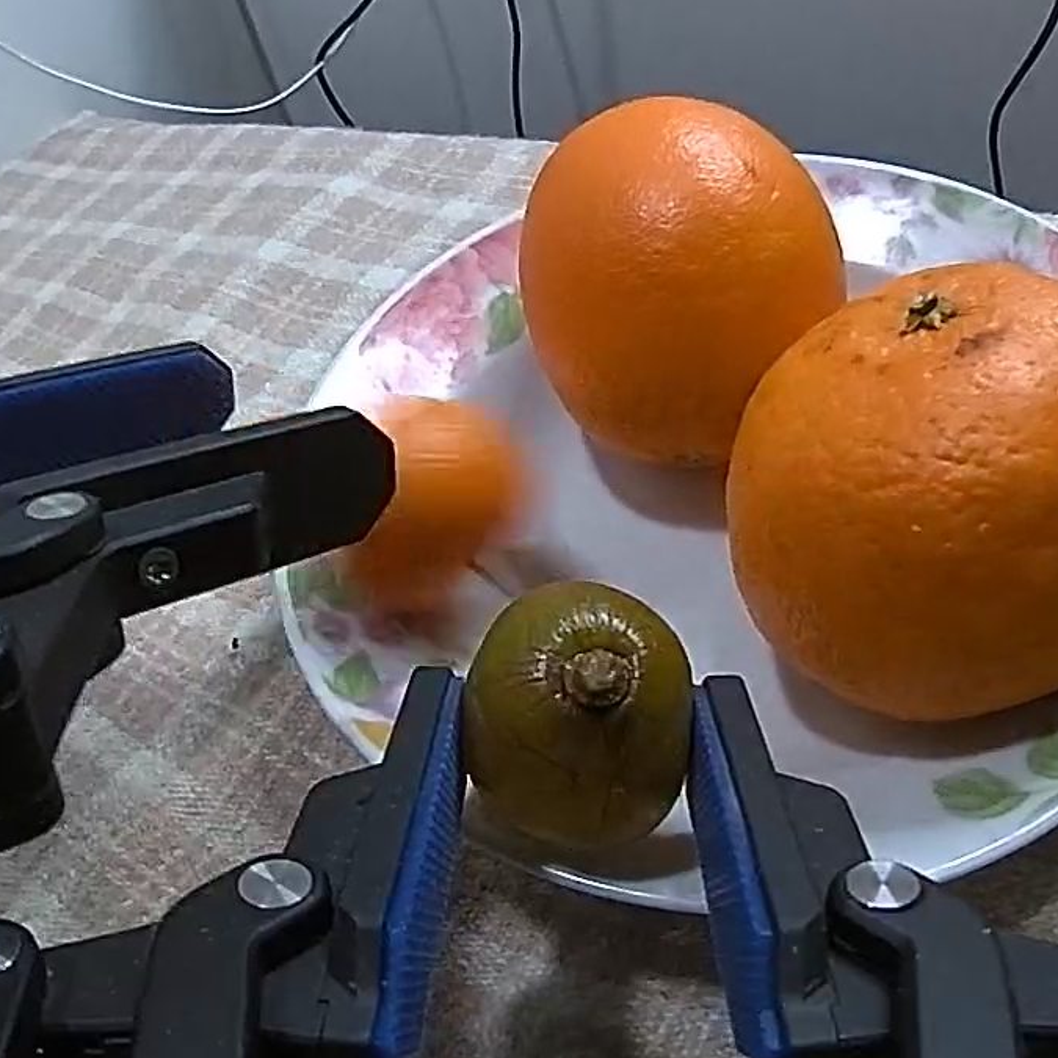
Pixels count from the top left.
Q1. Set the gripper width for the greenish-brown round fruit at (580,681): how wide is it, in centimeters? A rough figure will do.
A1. From the image, the width of the greenish-brown round fruit at (580,681) is estimated at 3 centimeters.

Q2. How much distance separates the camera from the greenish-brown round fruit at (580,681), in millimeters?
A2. The distance from the camera to the greenish-brown round fruit at (580,681) is 108 millimeters.

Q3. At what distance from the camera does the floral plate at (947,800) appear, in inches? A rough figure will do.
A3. The z-distance from the camera to the floral plate at (947,800) is 5 inches.

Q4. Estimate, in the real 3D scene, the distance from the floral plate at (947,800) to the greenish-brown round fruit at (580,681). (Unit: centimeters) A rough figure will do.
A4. The distance of the floral plate at (947,800) from the greenish-brown round fruit at (580,681) is about 6 centimeters.

